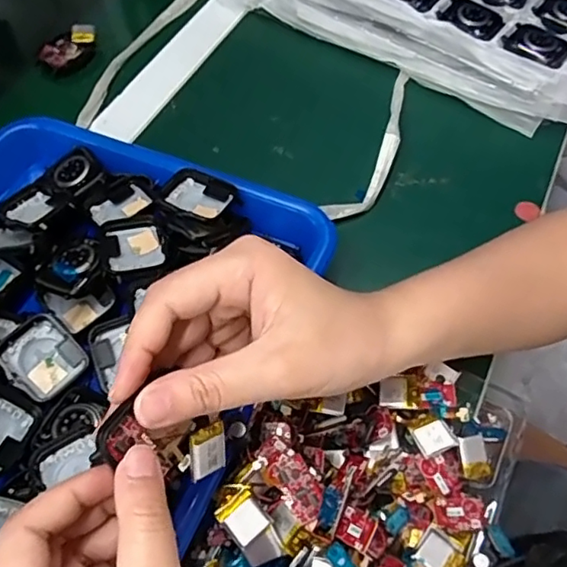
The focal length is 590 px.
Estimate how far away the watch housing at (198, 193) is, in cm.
36.0
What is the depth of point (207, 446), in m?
0.24
